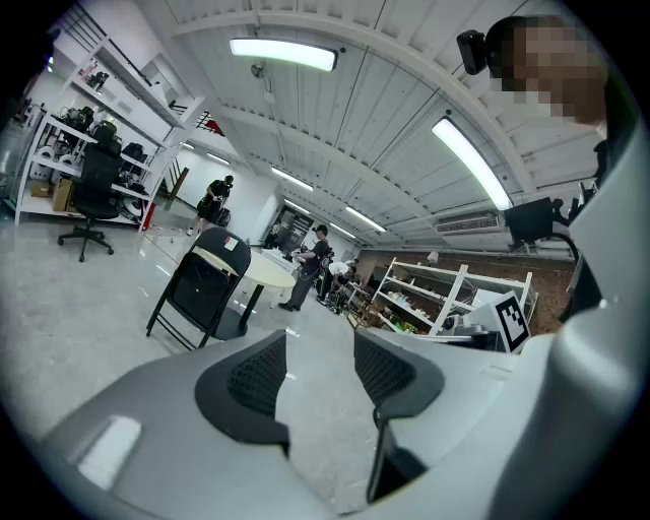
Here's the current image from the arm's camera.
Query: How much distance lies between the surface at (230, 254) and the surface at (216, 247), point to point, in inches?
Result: roughly 4.6 inches
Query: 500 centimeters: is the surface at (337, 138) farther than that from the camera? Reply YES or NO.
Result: NO
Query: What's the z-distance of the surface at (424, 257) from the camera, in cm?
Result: 369.1 centimeters from the camera.
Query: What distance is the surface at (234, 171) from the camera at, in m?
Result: I'd estimate 4.778 meters.
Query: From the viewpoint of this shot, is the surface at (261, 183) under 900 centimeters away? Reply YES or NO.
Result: YES
